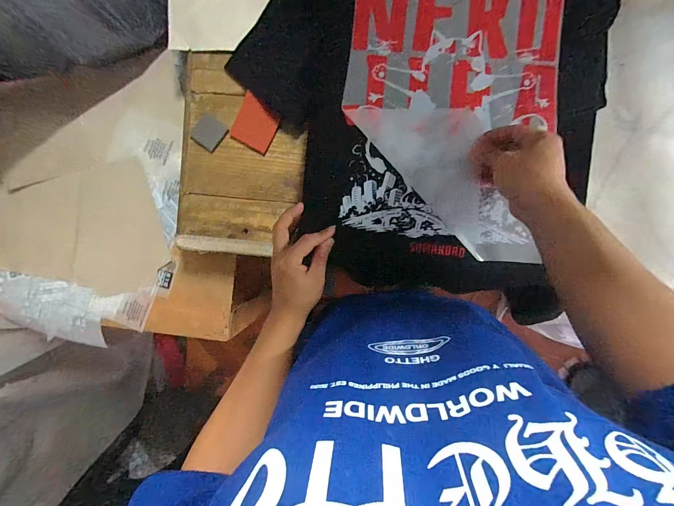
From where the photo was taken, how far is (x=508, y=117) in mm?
425

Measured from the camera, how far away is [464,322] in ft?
1.100

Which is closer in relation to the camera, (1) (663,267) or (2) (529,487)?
(2) (529,487)

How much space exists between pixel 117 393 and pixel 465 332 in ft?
4.586

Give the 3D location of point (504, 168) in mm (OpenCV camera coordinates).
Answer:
(186, -94, 349)

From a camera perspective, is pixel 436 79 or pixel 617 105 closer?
pixel 436 79

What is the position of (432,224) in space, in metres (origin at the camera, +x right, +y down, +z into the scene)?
(0.129, -0.039, 0.426)

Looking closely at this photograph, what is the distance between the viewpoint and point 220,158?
1.930 ft

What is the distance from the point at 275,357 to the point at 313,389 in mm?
136

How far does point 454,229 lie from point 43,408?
1228 mm

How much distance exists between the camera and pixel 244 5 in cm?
56.8

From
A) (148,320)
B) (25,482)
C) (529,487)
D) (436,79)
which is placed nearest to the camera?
(529,487)

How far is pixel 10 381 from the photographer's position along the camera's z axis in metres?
0.784

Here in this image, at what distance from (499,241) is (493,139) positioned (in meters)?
0.135

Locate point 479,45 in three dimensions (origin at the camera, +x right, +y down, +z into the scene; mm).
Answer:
(194, -283, 426)

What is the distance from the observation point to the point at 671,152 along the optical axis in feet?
1.761

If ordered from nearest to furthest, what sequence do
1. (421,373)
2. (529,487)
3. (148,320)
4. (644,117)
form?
(529,487) → (421,373) → (644,117) → (148,320)

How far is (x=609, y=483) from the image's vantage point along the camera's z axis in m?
0.146

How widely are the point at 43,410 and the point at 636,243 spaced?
4.994 ft

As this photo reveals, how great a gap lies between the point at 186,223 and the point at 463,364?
538mm

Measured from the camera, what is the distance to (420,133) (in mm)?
418

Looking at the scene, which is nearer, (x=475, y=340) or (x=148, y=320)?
(x=475, y=340)

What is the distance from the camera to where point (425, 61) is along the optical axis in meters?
0.431
